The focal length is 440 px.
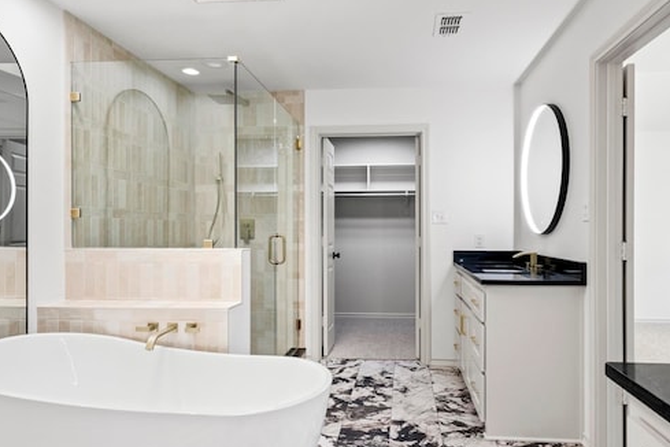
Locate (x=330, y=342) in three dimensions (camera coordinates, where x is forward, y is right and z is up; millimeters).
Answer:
(4261, -30, -1144)

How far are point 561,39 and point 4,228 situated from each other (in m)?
3.34

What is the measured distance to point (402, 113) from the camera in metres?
3.81

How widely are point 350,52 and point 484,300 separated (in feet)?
6.33

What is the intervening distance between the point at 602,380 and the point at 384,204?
12.2 ft

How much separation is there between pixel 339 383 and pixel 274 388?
138cm

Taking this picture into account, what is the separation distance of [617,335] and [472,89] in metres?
2.35

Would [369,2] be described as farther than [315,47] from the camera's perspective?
No

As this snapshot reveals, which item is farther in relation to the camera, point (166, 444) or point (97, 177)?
point (97, 177)

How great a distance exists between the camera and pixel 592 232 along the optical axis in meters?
2.23

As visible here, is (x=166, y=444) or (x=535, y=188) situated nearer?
(x=166, y=444)

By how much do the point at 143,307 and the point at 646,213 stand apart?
4901 mm

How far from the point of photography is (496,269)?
128 inches

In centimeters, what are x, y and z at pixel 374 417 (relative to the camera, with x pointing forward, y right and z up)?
(276, 26, -122)

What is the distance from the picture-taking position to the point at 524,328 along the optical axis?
7.94ft

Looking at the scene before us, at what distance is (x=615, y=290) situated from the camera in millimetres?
2173

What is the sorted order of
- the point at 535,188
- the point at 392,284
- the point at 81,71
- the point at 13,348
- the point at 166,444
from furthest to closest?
the point at 392,284, the point at 535,188, the point at 81,71, the point at 13,348, the point at 166,444

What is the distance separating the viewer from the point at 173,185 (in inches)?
115

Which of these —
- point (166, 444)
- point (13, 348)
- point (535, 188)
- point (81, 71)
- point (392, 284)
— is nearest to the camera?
point (166, 444)

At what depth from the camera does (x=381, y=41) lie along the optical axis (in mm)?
2909

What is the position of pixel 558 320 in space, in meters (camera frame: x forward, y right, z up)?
(2.40, 1.26, -0.55)

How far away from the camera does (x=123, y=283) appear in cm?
266

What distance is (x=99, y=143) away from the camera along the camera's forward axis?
2815 millimetres
